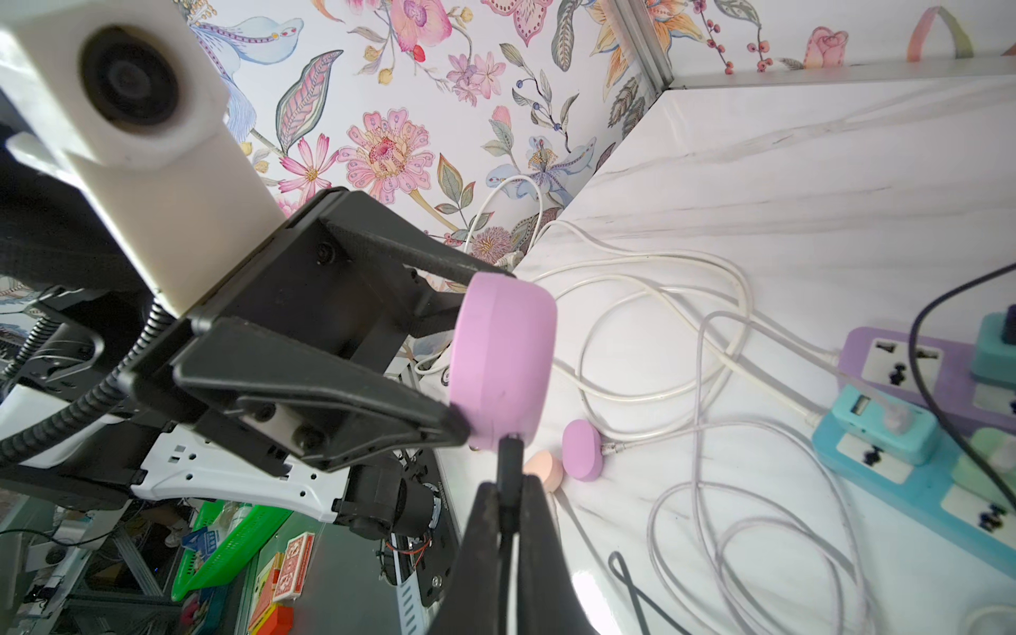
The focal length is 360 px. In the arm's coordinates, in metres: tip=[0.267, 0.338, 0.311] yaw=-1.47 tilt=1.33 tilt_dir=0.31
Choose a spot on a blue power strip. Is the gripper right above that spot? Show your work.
Blue power strip: pixel (918, 490)
Where the gripper would land: (757, 623)
Error right in the image ≈ 0.119 m
Error up in the image ≈ 0.050 m
Image right, in the arm's axes = (cos(yaw), sin(yaw)) = (cos(-1.47), sin(-1.47)) = (0.101, -0.995)
Image up, in the arm's axes = (-sin(yaw), cos(yaw)) = (0.995, 0.101)
Move = error right × image right + error up × image up = 0.119 × (0.101, -0.995) + 0.050 × (0.995, 0.101) = (0.062, -0.113) m
Target = tip + move = (0.267, 0.338) + (0.062, -0.113) = (0.329, 0.225) m
Distance to move = √(0.062² + (-0.113)²) = 0.129 m
Lined up (within 0.02 m)? 0.129 ≥ 0.02, so no
